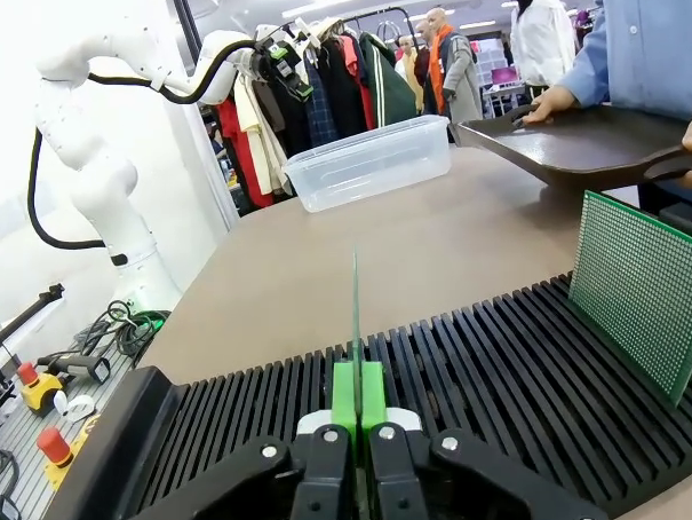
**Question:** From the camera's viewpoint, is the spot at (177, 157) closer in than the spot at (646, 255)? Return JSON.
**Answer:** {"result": false}

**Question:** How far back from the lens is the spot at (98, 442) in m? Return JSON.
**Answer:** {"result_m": 0.211}

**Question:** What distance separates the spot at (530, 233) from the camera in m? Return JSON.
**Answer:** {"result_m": 0.412}

